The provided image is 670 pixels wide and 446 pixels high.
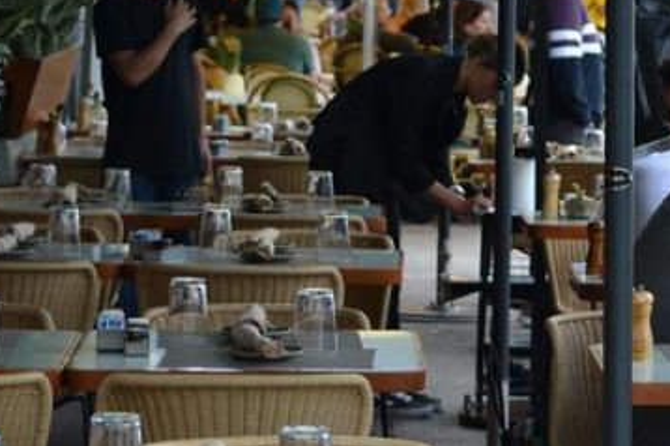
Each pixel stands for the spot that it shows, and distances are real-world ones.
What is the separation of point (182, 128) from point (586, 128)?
382cm

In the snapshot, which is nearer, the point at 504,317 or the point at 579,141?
the point at 504,317

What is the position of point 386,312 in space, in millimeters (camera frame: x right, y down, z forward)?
(179, 309, 12795)

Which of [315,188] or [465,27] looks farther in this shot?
[465,27]

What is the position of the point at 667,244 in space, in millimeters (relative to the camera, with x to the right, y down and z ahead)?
(864, 56, 9549)

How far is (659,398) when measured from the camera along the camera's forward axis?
28.1ft

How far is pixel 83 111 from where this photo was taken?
20803 mm

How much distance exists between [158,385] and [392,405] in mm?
6933

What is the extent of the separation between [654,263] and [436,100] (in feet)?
17.1

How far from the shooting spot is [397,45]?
85.9 ft

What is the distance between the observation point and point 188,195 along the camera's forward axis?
1498 cm

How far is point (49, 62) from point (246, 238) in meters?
9.54

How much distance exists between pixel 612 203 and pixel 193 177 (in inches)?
329

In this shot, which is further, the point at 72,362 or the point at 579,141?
the point at 579,141

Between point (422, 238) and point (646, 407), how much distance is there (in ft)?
50.6

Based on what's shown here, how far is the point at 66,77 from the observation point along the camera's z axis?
23.5 metres

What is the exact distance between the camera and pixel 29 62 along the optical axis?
20795mm

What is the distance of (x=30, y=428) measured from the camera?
26.9 feet

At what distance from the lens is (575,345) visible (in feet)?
32.0

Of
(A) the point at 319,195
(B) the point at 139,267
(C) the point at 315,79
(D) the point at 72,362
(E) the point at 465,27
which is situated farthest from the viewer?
(C) the point at 315,79

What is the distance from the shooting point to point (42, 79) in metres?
21.2

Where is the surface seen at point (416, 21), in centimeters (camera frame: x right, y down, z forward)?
(61, -152, 2781)

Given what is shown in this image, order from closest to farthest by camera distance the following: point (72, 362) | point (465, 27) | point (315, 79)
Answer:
point (72, 362), point (465, 27), point (315, 79)
